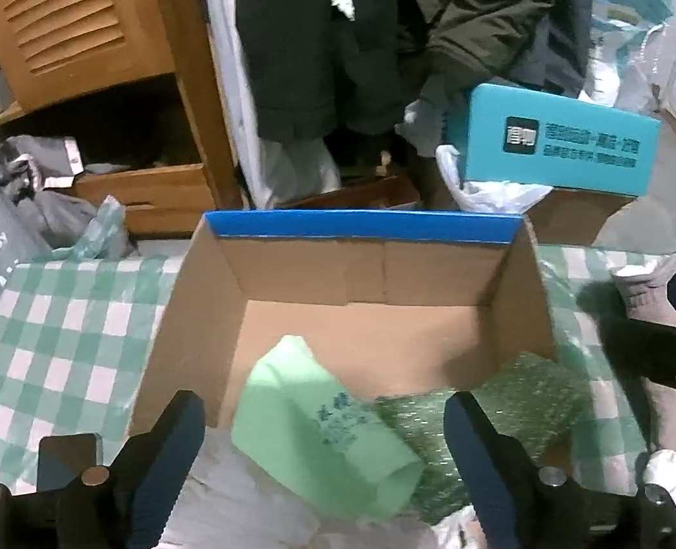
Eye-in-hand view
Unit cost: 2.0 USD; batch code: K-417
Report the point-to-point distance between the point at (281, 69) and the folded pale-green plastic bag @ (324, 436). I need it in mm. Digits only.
469
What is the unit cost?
2.0 USD
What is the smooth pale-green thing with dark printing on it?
A folded plastic bag
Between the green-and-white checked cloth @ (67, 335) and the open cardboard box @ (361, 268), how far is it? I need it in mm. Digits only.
316
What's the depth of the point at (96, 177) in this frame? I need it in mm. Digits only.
748
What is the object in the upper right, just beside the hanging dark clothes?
A teal-blue box
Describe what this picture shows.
Two dark gripper fingers reach over an open cardboard box holding green and whitish wrapping materials, on a green-and-white checked cloth, with clothes and furniture behind.
